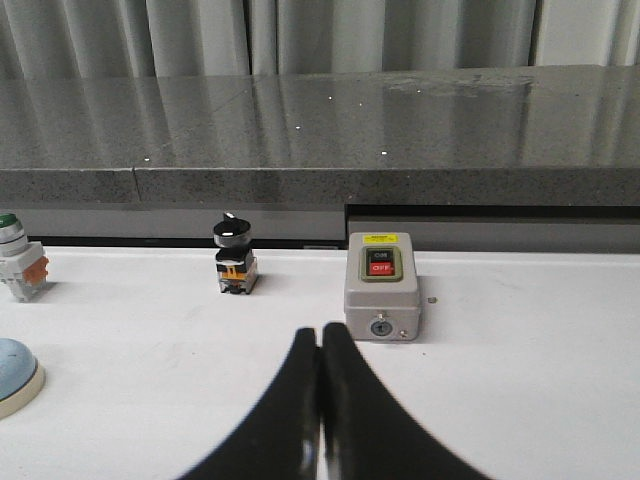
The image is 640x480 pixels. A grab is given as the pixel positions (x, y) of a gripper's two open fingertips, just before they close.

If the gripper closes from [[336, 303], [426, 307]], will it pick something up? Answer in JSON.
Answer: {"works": true}

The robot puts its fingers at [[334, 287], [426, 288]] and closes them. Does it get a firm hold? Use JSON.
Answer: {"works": true}

